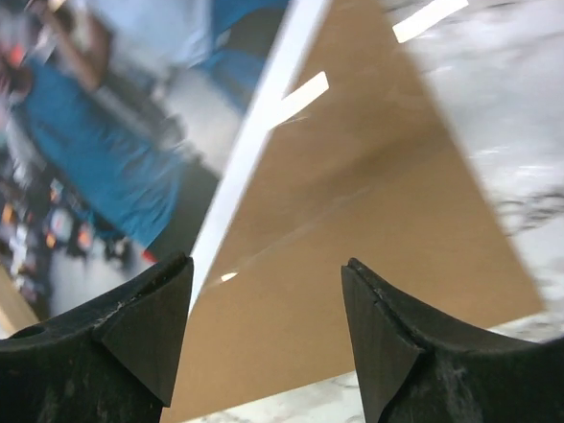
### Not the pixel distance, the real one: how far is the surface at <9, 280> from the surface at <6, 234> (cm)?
5 cm

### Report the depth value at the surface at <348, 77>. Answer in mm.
196 mm

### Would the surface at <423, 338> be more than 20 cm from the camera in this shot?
no

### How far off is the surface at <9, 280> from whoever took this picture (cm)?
33 cm

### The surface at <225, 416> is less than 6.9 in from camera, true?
no

